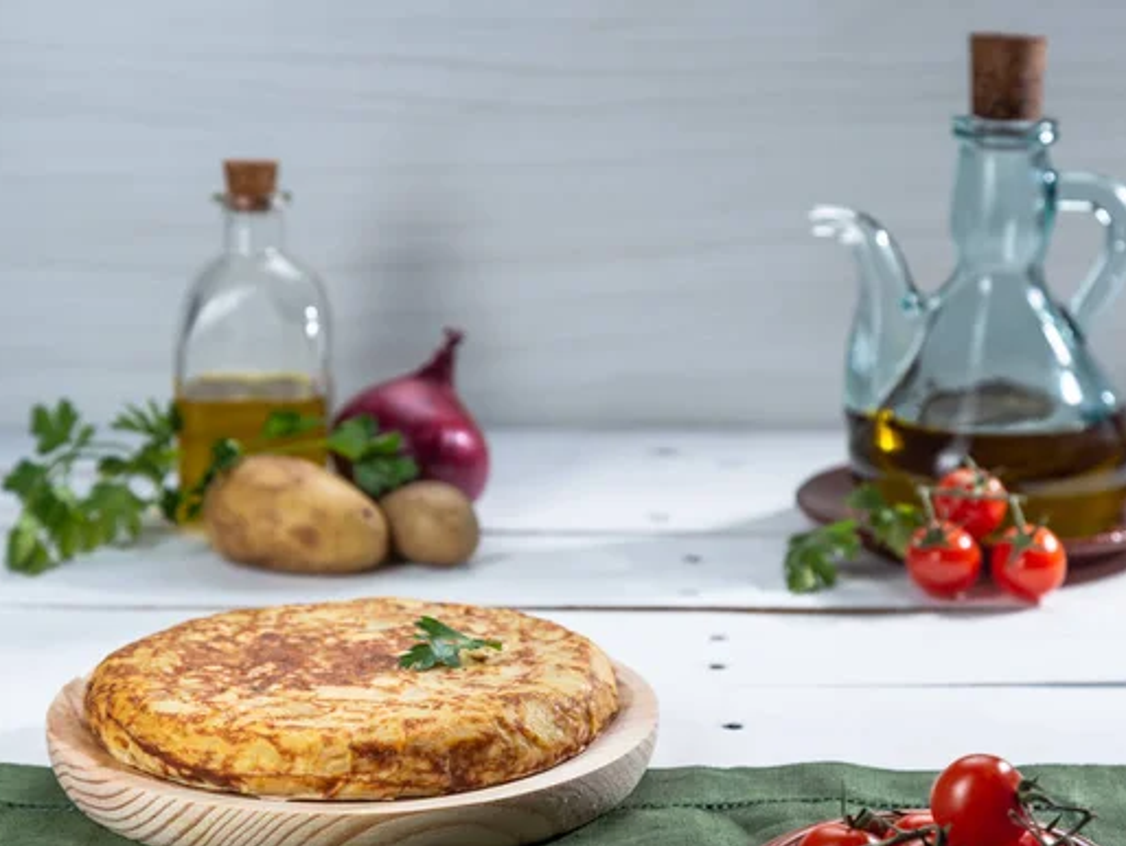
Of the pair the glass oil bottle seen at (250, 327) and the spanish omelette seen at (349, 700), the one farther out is the glass oil bottle.
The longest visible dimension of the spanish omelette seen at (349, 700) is 0.20 meters.
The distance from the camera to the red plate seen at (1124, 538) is 1.50 meters.
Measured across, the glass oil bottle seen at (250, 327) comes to 0.08 meters.
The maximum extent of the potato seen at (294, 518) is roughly 0.09 meters.
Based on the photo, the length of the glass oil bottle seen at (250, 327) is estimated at 0.18 meters.
